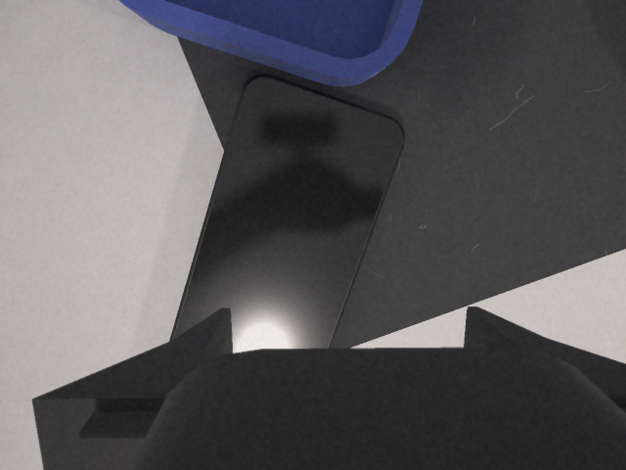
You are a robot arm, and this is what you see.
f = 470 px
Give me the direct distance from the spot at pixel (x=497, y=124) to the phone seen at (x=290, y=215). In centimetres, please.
I get 10.3 centimetres.
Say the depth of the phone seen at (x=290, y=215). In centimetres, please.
Estimated at 21.0 centimetres.
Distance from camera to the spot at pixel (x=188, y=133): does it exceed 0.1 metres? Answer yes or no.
Yes
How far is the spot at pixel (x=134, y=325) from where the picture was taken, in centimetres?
It's roughly 22.8 centimetres from the lens.
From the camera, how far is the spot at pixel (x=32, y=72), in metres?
About 0.203 metres from the camera.
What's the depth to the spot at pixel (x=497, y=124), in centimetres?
That's 21.3 centimetres.
